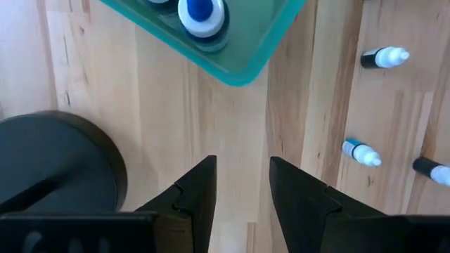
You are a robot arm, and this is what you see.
- distance from camera to the blue cap near 200,15: 13.6cm
- distance from camera to the black stand near 57,165: 22.9cm
- distance from camera to the tray near 235,67: 23.4cm
